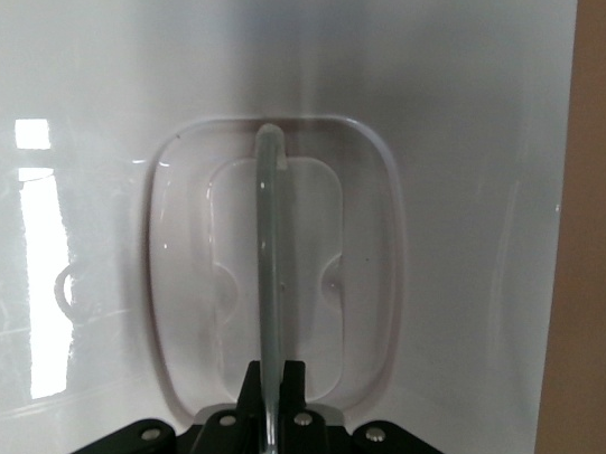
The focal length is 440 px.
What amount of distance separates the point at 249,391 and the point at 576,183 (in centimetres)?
18.1

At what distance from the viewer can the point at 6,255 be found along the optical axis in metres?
0.185

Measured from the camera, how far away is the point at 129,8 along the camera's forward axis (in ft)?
0.565

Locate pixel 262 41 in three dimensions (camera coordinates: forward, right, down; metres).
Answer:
(0.181, -0.017, -0.078)

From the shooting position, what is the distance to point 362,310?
210mm

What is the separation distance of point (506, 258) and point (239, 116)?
0.473 ft

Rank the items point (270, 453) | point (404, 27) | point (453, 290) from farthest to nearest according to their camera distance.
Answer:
point (453, 290) → point (404, 27) → point (270, 453)

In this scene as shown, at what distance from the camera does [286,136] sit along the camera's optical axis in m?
0.191

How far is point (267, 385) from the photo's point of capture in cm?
15.6

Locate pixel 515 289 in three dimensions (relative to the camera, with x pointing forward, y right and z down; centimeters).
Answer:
(21.5, 10.6, 3.1)

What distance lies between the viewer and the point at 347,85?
0.188 m

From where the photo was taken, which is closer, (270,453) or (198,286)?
(270,453)

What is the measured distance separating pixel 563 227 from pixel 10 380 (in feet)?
0.886

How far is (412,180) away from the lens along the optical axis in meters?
0.200

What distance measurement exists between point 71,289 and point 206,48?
0.400ft

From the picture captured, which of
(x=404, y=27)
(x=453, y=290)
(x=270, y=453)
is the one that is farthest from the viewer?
(x=453, y=290)

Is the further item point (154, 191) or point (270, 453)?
point (154, 191)

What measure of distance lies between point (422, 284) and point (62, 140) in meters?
0.175

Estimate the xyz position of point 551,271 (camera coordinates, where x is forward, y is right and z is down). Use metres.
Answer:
(0.217, 0.125, 0.022)

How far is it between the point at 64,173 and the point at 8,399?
10.6cm

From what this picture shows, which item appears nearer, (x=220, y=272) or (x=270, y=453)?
(x=270, y=453)

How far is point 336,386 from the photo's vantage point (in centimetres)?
21.3

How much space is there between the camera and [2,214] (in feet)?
0.599
